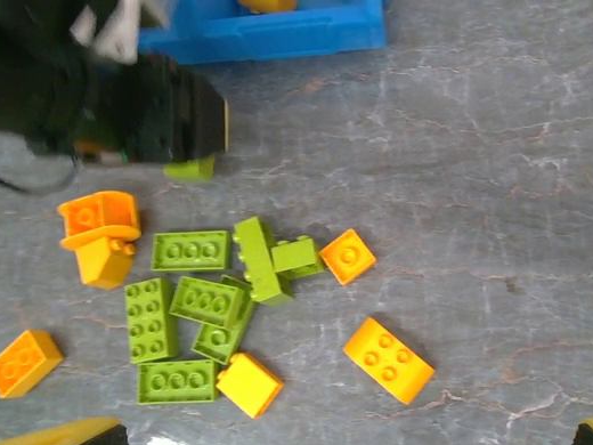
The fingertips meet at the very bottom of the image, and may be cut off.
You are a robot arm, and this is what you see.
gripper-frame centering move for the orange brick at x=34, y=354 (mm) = 256 left, 148 down
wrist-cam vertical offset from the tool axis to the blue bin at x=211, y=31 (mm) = 89 up
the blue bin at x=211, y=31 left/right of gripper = left
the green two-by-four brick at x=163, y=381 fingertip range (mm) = 295
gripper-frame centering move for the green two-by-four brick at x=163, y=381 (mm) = 143 left, 157 down
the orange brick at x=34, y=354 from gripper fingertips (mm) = 373
